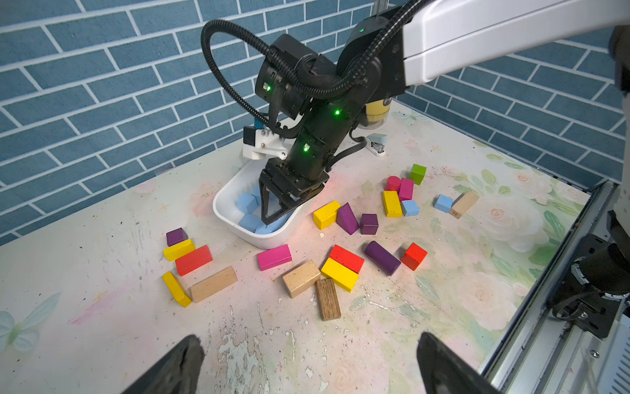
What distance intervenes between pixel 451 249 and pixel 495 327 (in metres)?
0.127

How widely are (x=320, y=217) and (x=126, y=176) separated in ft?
1.594

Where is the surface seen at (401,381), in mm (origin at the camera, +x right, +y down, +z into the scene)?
(130, 219, 303)

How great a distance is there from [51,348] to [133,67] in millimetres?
476

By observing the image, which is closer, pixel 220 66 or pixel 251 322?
pixel 251 322

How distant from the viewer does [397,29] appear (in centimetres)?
18.1

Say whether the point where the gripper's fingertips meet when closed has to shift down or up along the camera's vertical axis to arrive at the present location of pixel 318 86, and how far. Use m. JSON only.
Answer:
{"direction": "up", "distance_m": 0.169}

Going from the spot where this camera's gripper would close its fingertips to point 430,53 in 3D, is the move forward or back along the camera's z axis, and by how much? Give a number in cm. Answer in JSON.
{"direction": "forward", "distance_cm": 9.1}

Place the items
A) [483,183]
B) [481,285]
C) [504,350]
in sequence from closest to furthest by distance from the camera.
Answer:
1. [504,350]
2. [481,285]
3. [483,183]

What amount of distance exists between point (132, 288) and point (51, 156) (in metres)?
0.305

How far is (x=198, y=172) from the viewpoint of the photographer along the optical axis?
21.86 inches

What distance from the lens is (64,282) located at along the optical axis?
39.6 cm

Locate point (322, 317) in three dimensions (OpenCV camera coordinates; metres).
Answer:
(0.022, 0.154, 0.343)

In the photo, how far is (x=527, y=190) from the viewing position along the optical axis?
50.3cm

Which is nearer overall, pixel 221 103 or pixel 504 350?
pixel 504 350

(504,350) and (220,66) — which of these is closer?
(504,350)

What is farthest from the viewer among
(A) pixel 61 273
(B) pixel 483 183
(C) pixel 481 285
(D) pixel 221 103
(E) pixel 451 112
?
(E) pixel 451 112

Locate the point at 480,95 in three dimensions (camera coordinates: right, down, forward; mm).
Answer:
(494, -309, 629)

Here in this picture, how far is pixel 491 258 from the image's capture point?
16.00 inches

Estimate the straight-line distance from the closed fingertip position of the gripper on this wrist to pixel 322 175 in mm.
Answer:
236

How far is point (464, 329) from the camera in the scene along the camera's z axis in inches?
13.37

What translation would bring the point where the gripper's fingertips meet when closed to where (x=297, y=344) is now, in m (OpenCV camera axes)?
(-0.015, 0.137, 0.235)

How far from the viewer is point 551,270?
15.70 inches

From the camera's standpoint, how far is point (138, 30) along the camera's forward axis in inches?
16.31

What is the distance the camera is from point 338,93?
223 mm

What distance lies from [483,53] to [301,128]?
7.13 inches

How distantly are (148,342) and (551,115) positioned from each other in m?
0.957
